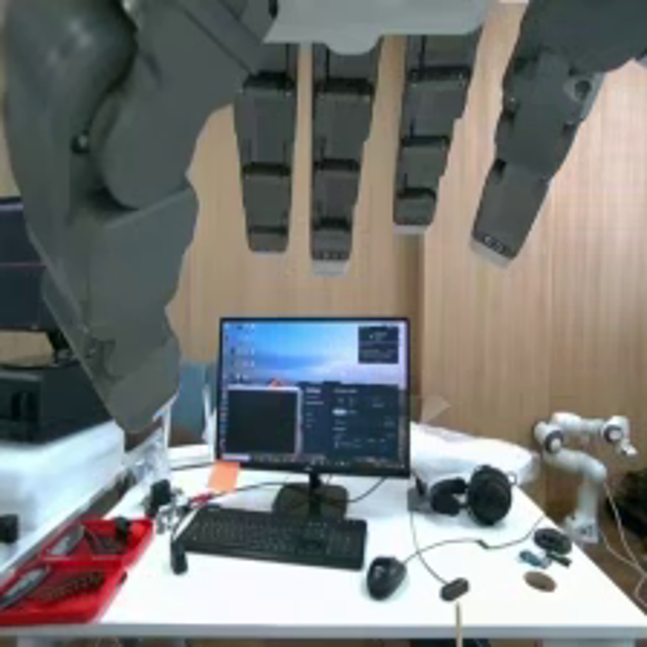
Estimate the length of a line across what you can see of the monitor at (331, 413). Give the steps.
Physical size ≈ 52.1 cm
Edges: (220, 413), (408, 413)
Size in pixels = 408 − 220 = 188 px
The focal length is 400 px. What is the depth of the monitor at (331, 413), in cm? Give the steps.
Depth = focal length × physical size ÷ size in pixels = 400 × 52.1 ÷ 188 = 110.9 cm
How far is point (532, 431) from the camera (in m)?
2.56
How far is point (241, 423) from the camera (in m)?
1.11
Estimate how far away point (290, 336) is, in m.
1.11
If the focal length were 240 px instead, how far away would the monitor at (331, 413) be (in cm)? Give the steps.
Depth = focal length × physical size ÷ size in pixels = 240 × 52.1 ÷ 188 = 66.5 cm
